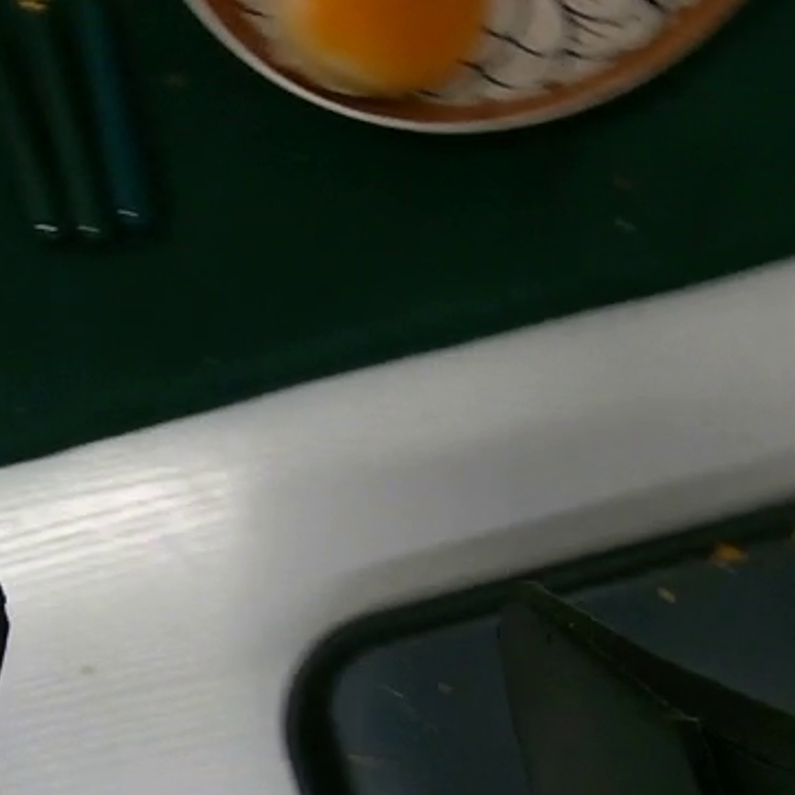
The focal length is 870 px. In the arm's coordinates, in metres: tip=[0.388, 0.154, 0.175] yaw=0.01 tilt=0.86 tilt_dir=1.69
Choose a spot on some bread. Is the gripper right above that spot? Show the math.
Bread: at (384, 18)
Where the gripper would land: (324, 536)
Offset right in the image: about 0.020 m
Offset up in the image: about 0.143 m
Image right, in the arm's axes = (cos(yaw), sin(yaw)) = (cos(0.01), sin(0.01)) = (1.000, 0.010)
Image up, in the arm's axes = (-sin(yaw), cos(yaw)) = (-0.010, 1.000)
Move = offset right * image right + offset up * image up = 0.020 * (1.000, 0.010) + 0.143 * (-0.010, 1.000) = (0.019, 0.143) m
Target = tip + move = (0.388, 0.154) + (0.019, 0.143) = (0.407, 0.297) m
Length of the move = sqrt(0.019^2 + 0.143^2) = 0.144 m
Lined up (within 0.02 m)? 0.144 >= 0.02, so no
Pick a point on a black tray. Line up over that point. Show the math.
Black tray: at (703, 630)
Where the gripper would land: (324, 536)
Offset right in the image: about 0.130 m
Offset up in the image: about -0.030 m
Image right, in the arm's axes = (cos(yaw), sin(yaw)) = (cos(0.01), sin(0.01)) = (1.000, 0.010)
Image up, in the arm's axes = (-sin(yaw), cos(yaw)) = (-0.010, 1.000)
Move = offset right * image right + offset up * image up = 0.130 * (1.000, 0.010) + (-0.030) * (-0.010, 1.000) = (0.130, -0.029) m
Target = tip + move = (0.388, 0.154) + (0.130, -0.029) = (0.518, 0.125) m
Length of the move = sqrt(0.130^2 + (-0.029)^2) = 0.133 m
Lined up before the move (within 0.02 m)? 0.133 >= 0.02, so no
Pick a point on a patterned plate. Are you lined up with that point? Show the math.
Patterned plate: at (593, 58)
Where the gripper would land: (324, 536)
Offset right in the image: about 0.085 m
Offset up in the image: about 0.151 m
Image right, in the arm's axes = (cos(yaw), sin(yaw)) = (cos(0.01), sin(0.01)) = (1.000, 0.010)
Image up, in the arm's axes = (-sin(yaw), cos(yaw)) = (-0.010, 1.000)
Move = offset right * image right + offset up * image up = 0.085 * (1.000, 0.010) + 0.151 * (-0.010, 1.000) = (0.083, 0.152) m
Target = tip + move = (0.388, 0.154) + (0.083, 0.152) = (0.471, 0.306) m
Length of the move = sqrt(0.083^2 + 0.152^2) = 0.173 m
Lined up (within 0.02 m)? 0.173 >= 0.02, so no
